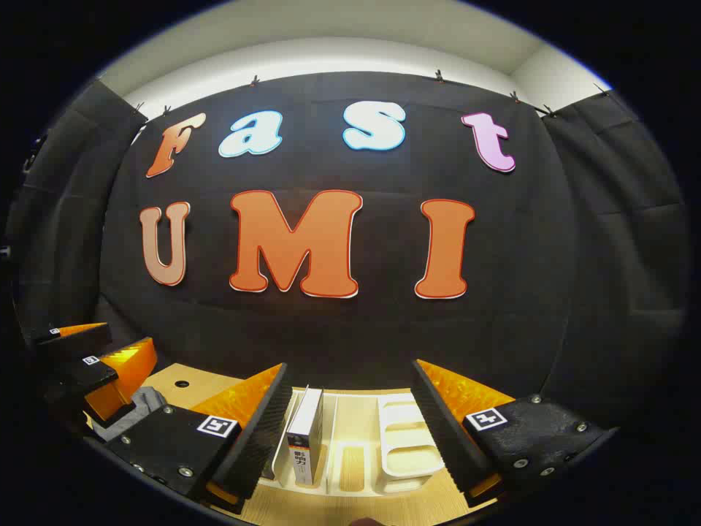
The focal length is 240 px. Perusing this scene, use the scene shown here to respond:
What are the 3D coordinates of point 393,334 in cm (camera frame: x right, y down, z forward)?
(12.5, 23.4, 64.0)

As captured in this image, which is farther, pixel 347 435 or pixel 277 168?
pixel 277 168

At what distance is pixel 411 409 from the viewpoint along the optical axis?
0.344 metres

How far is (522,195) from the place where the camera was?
23.85 inches

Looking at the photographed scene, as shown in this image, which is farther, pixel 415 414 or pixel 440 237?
pixel 440 237

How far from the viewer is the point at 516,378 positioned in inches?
25.60

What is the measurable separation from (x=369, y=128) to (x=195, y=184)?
58.1cm

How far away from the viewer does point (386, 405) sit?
14.05 inches

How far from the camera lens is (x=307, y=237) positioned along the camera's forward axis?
0.604m

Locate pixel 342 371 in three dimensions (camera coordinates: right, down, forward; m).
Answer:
(-0.022, 0.386, 0.666)

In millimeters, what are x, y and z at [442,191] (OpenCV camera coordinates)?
(261, -230, 598)

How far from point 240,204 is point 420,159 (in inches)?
21.08

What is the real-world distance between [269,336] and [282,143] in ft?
2.172

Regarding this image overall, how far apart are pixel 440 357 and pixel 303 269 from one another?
0.522 metres

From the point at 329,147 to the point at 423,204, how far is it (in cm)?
31.8

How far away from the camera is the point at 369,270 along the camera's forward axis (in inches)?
24.21

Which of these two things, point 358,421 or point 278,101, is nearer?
point 358,421

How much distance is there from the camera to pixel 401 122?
59.2cm

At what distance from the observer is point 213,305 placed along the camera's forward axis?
64.4cm

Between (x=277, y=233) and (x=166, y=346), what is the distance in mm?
709

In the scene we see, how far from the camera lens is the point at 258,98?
1.901ft
